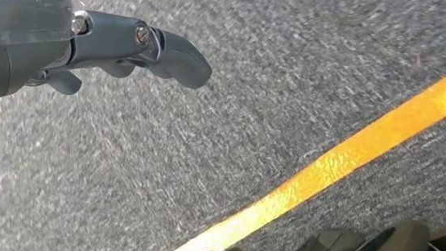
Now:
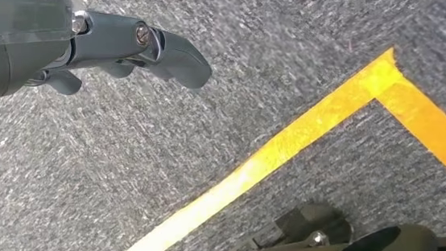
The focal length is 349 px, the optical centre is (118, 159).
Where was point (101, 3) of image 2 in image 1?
[149, 10]
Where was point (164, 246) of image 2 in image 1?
out of view
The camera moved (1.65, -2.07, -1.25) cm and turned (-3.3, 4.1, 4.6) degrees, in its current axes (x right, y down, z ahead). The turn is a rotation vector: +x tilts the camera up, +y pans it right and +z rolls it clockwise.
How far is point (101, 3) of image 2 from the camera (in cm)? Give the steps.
Same point in image 1: (149, 10)
Lens distortion: small
Corrected for the turn = (149, 10) rotated by (3.3, -4.1, -4.6) degrees = (111, -15)
Shift in y = -15 - 3 = -18 px
Pixels from centre = -15 - 159 = -174 px
Depth = (focal length × move down - pixels from centre × move ahead) / shift = (349 × (-2.07) - (-174) × (-1.25)) / (-18) = (-722.43 - 217.5) / (-18) = -939.93 / (-18) = 52.2 cm
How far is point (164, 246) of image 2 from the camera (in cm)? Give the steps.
Same point in image 1: out of view, so can't triangulate
Depth by eye ≈ 48.9 cm
